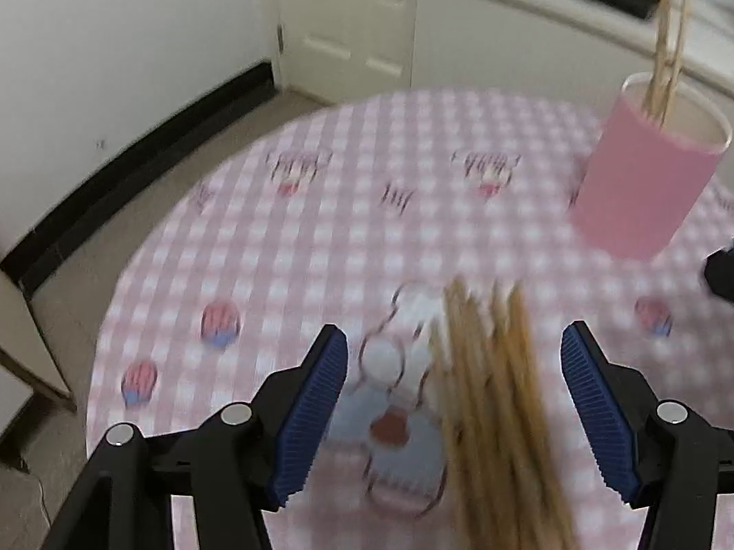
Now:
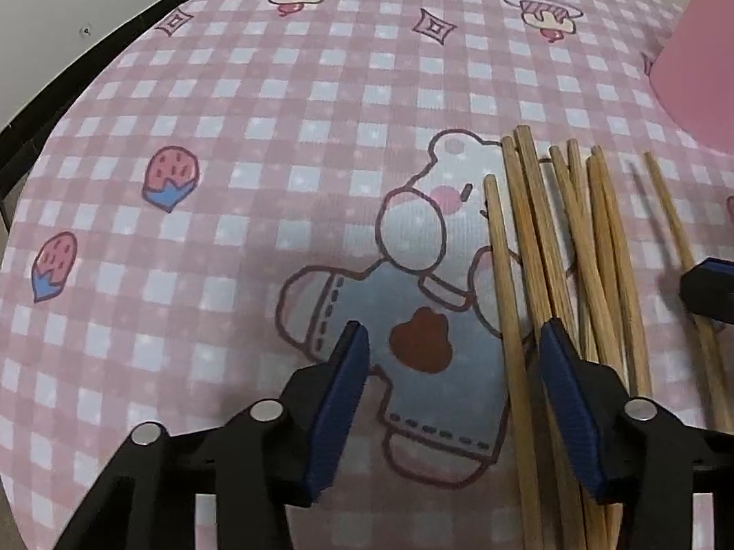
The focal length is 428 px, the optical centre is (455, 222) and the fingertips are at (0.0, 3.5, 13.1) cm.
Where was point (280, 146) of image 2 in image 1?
[293, 304]
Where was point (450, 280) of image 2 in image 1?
[408, 390]
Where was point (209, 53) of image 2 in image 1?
[233, 228]
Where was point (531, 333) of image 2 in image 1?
[461, 422]
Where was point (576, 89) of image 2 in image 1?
[506, 234]
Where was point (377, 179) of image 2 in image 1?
[358, 325]
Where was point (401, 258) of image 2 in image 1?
[375, 377]
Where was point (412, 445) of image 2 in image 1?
[386, 492]
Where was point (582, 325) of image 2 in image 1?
[496, 419]
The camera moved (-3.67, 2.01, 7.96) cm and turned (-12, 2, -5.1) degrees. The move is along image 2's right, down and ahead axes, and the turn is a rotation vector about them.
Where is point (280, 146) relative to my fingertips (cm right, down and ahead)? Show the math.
Same point in image 1: (293, 304)
Lens distortion: too large to triangulate
Depth ≈ 15.8 cm
Right of the camera ≈ -7.0 cm
Down from the camera ≈ -3.0 cm
Offset = (right, down, depth) - fingertips = (-7.0, -3.0, 15.8) - (0.0, 3.5, 13.1) = (-7.0, -6.5, 2.7) cm
Between the fingers? no
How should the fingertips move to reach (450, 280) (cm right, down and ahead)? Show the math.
Same point in image 1: (408, 390)
Lens distortion: too large to triangulate
Depth ≈ 14.5 cm
Right of the camera = (x - centre x) * depth / focal length = (450 - 455) * 14.5 / 428 = -0.2 cm
Down from the camera = (y - centre y) * depth / focal length = (280 - 222) * 14.5 / 428 = 2.0 cm
Offset = (right, down, depth) - fingertips = (-0.2, 2.0, 14.5) - (0.0, 3.5, 13.1) = (-0.2, -1.5, 1.4) cm
Between the fingers? no
